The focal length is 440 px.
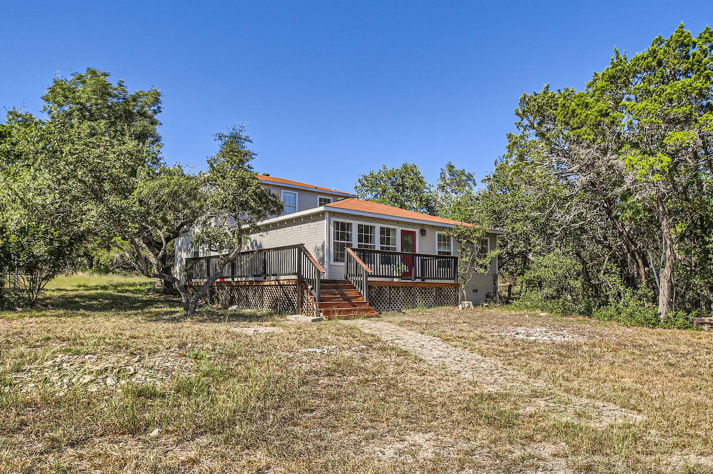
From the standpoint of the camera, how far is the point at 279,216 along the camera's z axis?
16.0m

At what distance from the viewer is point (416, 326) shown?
11.0 metres

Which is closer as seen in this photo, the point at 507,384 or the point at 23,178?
the point at 507,384

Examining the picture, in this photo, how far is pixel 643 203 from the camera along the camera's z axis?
40.1 feet

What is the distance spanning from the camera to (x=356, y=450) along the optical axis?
12.4 ft

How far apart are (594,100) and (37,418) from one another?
14.0 metres

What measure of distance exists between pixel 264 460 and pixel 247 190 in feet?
29.4

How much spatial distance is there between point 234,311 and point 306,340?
667 cm

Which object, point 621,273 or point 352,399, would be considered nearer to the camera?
point 352,399

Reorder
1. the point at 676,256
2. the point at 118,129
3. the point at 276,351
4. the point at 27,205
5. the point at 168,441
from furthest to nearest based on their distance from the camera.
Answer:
the point at 118,129 > the point at 676,256 > the point at 27,205 > the point at 276,351 > the point at 168,441

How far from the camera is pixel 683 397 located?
5.52 meters

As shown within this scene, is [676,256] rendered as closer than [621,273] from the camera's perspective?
Yes

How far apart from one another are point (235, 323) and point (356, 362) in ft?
16.3

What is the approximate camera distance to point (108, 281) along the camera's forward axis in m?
23.6

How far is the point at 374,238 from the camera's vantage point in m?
16.6

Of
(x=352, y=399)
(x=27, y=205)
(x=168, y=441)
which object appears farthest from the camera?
(x=27, y=205)

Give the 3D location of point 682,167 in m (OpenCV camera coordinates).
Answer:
(8.34, -1.78, 11.47)

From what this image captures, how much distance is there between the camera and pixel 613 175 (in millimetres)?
12325

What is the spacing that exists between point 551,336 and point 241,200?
326 inches

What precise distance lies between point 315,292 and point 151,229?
4.92 m

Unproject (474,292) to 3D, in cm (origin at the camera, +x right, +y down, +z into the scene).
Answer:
(515, 242, 1936)

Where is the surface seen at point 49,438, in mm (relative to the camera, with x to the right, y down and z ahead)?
(-2679, 1765, 3776)

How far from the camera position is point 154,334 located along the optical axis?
800 cm
